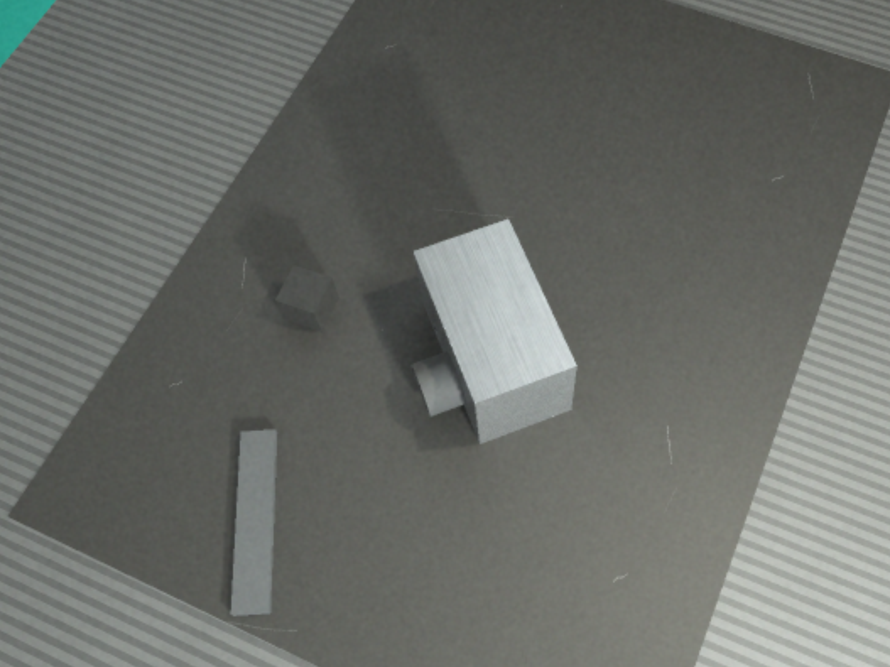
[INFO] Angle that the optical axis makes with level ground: 64 degrees
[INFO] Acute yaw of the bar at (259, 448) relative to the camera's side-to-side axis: 88 degrees
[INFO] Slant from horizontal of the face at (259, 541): 0 degrees
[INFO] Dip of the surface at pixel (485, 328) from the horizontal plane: 0 degrees
